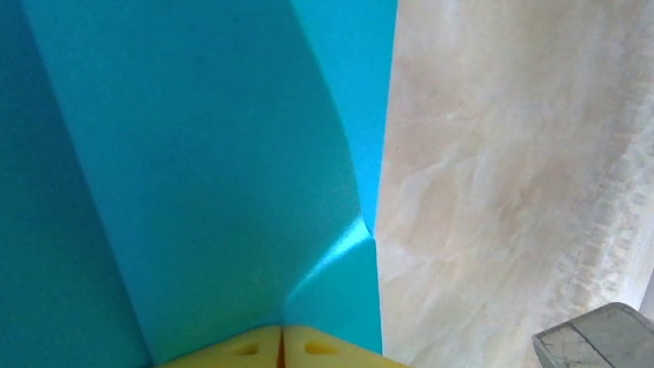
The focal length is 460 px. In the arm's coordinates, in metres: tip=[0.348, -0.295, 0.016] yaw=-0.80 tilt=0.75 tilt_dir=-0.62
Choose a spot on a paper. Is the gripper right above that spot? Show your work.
Paper: at (146, 131)
Where the gripper would land: (278, 345)
Offset right in the picture ~ -0.025 m
Offset up in the picture ~ 0.049 m
Picture right, in the arm's axes = (cos(yaw), sin(yaw)) = (cos(-0.80), sin(-0.80)) = (0.697, -0.717)
Picture up, in the arm's axes = (-sin(yaw), cos(yaw)) = (0.717, 0.697)
Move = offset right * picture right + offset up * picture up = -0.025 * (0.697, -0.717) + 0.049 * (0.717, 0.697) = (0.018, 0.052) m
Goal = tip + move = (0.348, -0.295) + (0.018, 0.052) = (0.366, -0.243) m
Length of the move = sqrt(0.018**2 + 0.052**2) = 0.055 m
Lined up (within 0.02 m)? 0.055 >= 0.02, so no
